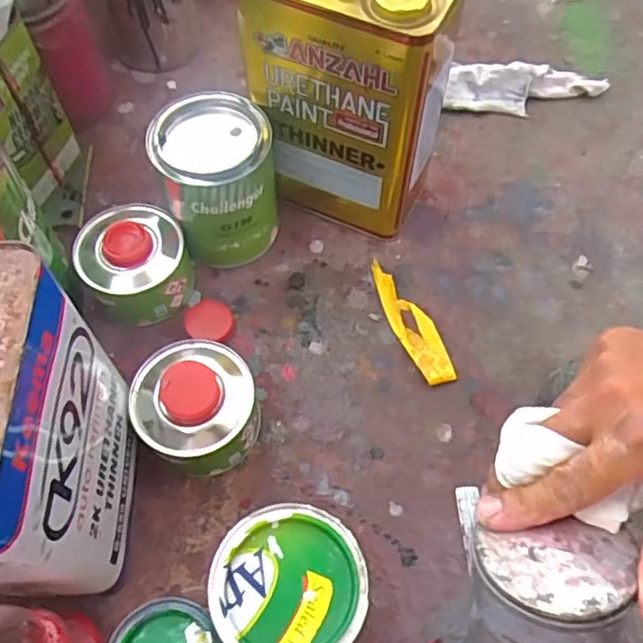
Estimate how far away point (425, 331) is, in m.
0.618
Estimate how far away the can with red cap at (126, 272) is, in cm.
62.0
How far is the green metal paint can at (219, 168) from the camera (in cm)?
62.6
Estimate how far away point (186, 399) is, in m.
0.500
